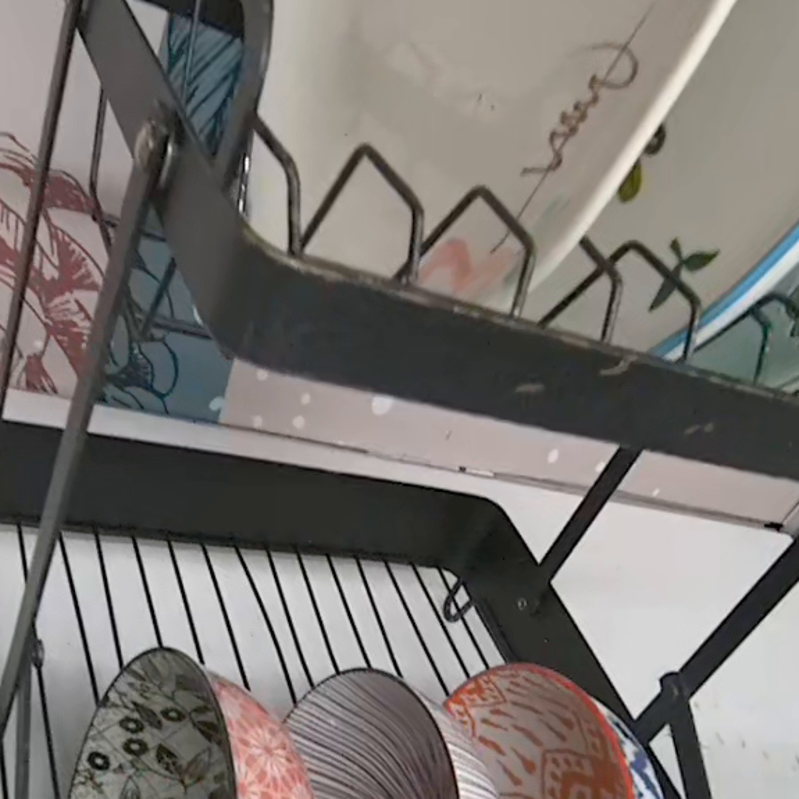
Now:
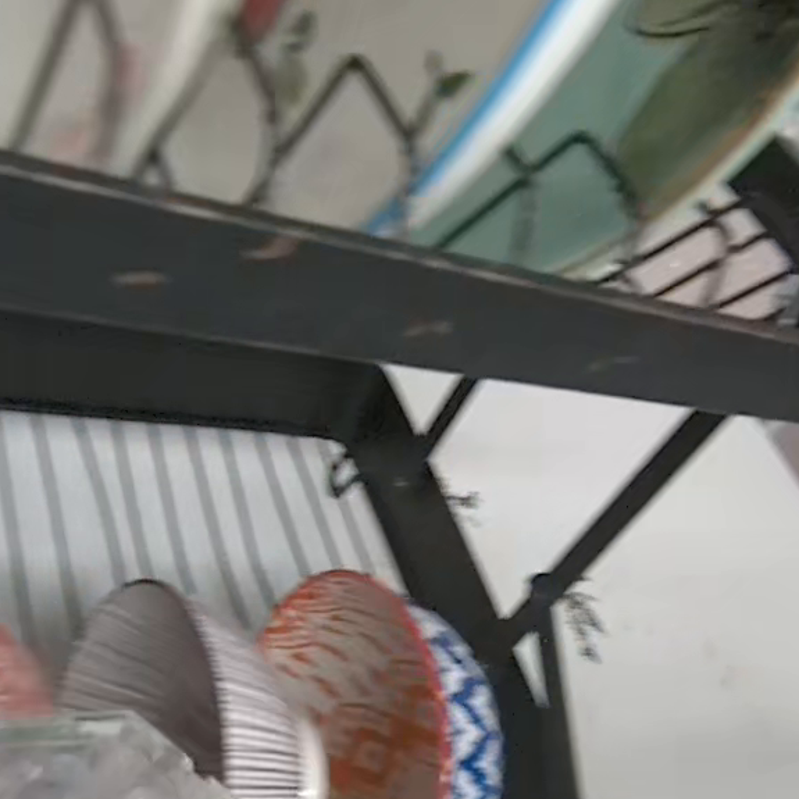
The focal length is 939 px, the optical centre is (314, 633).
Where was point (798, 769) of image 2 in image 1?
out of view
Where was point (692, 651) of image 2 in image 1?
[783, 762]
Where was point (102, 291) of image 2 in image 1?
[503, 397]
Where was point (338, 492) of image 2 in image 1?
[457, 614]
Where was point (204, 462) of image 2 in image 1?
[345, 587]
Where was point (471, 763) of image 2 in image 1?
out of view
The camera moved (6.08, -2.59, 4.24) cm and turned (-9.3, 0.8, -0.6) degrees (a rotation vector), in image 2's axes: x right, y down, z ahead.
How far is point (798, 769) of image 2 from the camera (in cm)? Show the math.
Same point in image 1: out of view, so can't triangulate
Depth ≈ 51.7 cm
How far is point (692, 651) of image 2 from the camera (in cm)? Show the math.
Same point in image 1: (783, 762)
Lens distortion: small
With the camera's turn undone = (783, 762) rotated by (9.3, -0.8, 0.6) degrees = (762, 613)
Disparity in x = 762 − 692 = 70 px
Pixels from centre = 762 − 314 = 448 px
Depth = (focal length × move right − pixels from centre × move ahead) ÷ disparity = (939 × 6.08 − 448 × 4.24) ÷ 70 = (5709.12 − 1899.52) ÷ 70 = 3809.6 ÷ 70 = 54.4 cm
